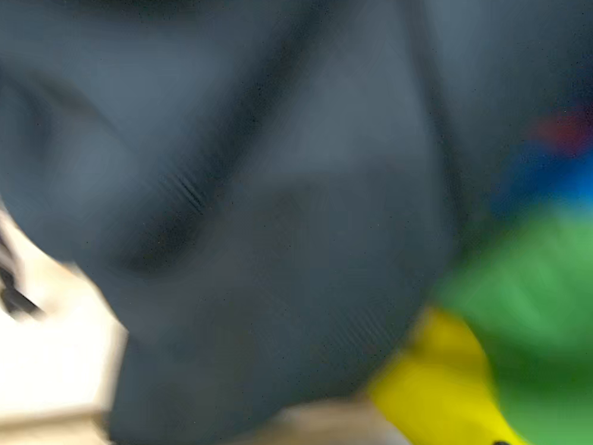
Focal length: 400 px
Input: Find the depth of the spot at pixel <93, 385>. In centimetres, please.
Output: 26.9 centimetres
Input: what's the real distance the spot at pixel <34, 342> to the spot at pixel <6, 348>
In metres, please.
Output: 0.016 metres
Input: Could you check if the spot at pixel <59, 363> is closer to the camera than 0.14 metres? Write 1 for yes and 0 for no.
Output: 0
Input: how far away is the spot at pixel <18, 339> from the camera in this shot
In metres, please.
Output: 0.283 metres
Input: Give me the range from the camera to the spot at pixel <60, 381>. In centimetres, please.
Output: 26.8 centimetres
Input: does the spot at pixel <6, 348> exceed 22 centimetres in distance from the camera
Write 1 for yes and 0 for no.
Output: 1
